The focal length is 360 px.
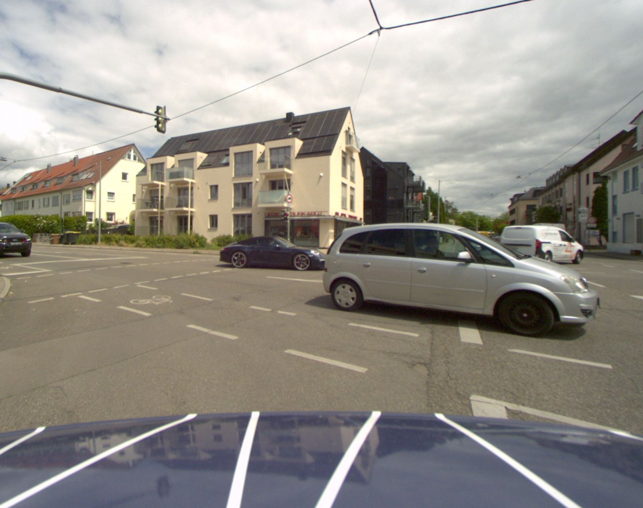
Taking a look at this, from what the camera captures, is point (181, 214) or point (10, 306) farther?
point (181, 214)

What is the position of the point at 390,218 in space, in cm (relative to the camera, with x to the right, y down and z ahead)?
(768, -436, 4444)

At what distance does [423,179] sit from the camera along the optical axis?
5010 cm

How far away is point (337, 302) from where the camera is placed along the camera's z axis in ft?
22.2

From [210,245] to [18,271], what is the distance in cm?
1802

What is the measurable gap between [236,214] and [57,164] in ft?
169

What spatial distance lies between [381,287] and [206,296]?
4297 mm

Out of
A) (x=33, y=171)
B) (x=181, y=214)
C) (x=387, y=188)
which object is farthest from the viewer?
(x=33, y=171)

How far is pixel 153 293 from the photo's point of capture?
333 inches

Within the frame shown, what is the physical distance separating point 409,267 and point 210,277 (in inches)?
301

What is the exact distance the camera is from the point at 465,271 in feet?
19.1

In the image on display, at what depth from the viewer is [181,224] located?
33.7 metres

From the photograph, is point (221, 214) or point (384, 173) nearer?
point (221, 214)

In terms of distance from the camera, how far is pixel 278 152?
29582mm

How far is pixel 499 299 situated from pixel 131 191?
51234 millimetres

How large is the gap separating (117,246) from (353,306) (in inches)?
1192

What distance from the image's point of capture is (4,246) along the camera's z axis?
48.0 ft

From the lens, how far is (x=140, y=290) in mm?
8750

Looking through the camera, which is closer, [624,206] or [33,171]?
[624,206]

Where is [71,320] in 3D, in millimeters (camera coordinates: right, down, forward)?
(-4533, 1217, 5826)

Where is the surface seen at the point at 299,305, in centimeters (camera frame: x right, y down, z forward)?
(-50, 100, 710)

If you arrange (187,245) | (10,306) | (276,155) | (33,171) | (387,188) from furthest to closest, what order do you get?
(33,171), (387,188), (276,155), (187,245), (10,306)

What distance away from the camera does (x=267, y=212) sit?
29930mm
